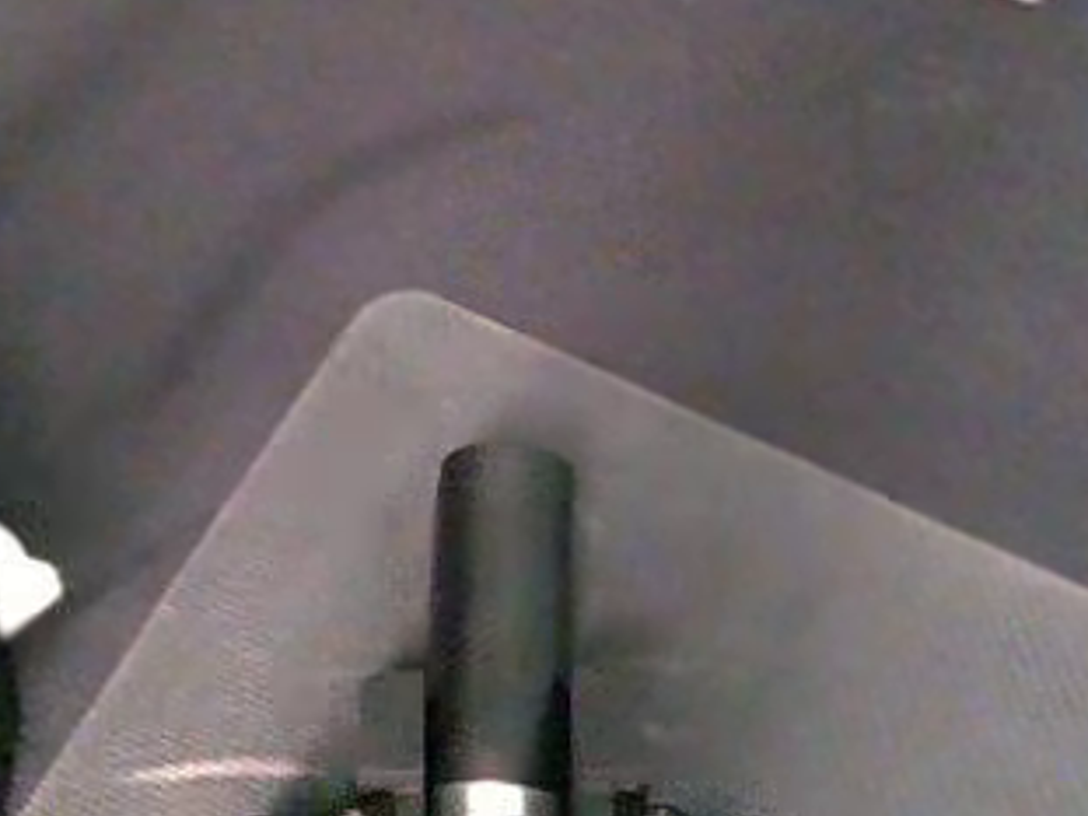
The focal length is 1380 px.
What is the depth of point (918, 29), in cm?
26.2
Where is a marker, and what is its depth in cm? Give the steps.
Pixel: (505, 646)
Opposite edges: (427, 718), (567, 721)
Apparent span = √((567 − 427)² + (721 − 718)²) = 140 px
True span ≈ 1.6 cm
Distance from the camera = focal length × true span ÷ apparent span = 1380 × 1.6 ÷ 140 = 15.8 cm
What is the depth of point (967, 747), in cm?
18.5
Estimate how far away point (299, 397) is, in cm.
21.5
